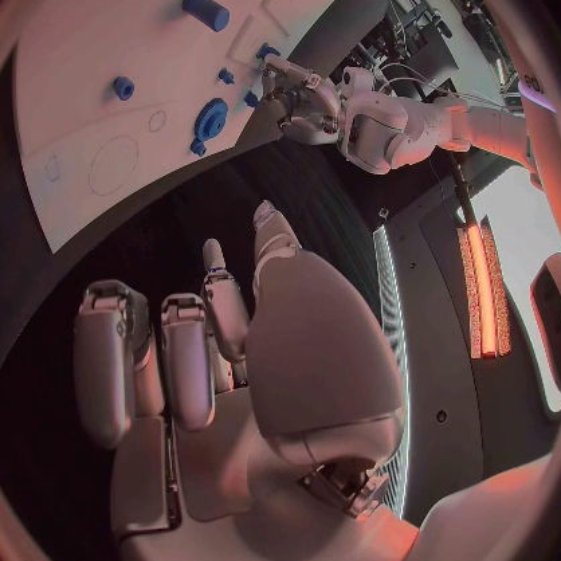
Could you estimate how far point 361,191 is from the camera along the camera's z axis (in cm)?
251.2

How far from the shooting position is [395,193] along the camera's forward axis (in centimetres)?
250.5

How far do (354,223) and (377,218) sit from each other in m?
0.67

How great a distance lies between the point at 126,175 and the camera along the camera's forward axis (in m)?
0.15

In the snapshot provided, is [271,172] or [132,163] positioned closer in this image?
[132,163]

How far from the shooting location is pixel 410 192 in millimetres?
2482

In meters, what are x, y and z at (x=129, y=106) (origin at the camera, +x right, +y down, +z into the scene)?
(-0.132, -0.127, 0.096)

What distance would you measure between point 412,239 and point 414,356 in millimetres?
1407

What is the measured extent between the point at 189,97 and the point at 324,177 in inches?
86.10

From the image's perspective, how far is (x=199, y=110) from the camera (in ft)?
0.62

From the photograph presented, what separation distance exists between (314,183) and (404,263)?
1341 mm

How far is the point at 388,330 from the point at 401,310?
23.5 centimetres

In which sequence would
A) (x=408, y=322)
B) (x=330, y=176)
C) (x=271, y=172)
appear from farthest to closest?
(x=330, y=176) → (x=408, y=322) → (x=271, y=172)

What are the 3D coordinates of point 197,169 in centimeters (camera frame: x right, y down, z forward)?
(-17.1, -18.9, 32.9)

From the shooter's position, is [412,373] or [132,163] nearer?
[132,163]

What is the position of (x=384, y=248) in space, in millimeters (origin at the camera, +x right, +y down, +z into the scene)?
(1518, -363, 2395)

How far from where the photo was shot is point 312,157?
6.820 feet

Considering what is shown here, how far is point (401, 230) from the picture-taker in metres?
2.35

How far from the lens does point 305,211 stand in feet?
4.26

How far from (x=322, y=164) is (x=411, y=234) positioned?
1474mm

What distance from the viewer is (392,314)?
164.8cm

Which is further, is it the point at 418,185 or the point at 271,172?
the point at 418,185

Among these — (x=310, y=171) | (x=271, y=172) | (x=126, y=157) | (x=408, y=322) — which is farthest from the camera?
(x=310, y=171)
